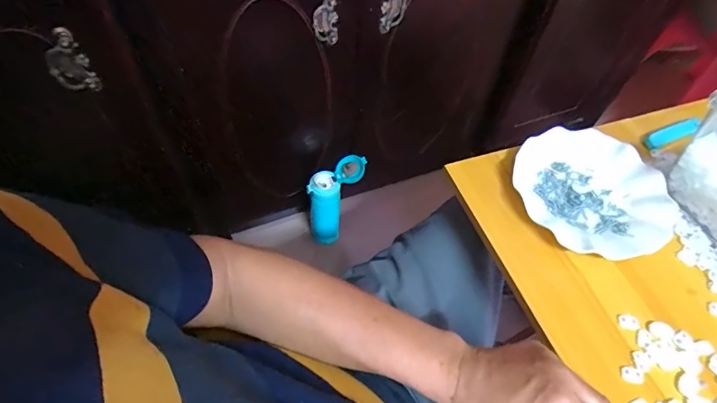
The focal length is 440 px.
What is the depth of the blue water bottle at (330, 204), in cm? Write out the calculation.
Endpoints: (355, 154), (318, 243)
True size ≈ 21.0 cm
Apparent size = √((355 - 318)² + (243 - 154)²) = 96 px
Depth = focal length · true size / apparent size = 440 · 21.0 / 96 = 96.2 cm
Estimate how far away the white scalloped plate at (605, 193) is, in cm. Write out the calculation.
Endpoints: (512, 184), (667, 185)
True size ≈ 18.8 cm
Apparent size = √((667 - 512)² + (185 - 184)²) = 155 px
Depth = focal length · true size / apparent size = 440 · 18.8 / 155 = 53.4 cm
